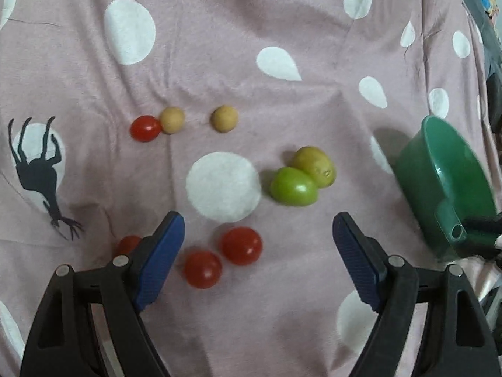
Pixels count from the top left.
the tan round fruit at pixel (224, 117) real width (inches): 1.2
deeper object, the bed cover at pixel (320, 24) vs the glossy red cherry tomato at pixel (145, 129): bed cover
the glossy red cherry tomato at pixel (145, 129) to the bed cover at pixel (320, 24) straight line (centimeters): 27.5
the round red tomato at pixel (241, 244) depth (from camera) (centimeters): 15.3
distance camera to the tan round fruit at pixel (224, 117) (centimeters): 22.6
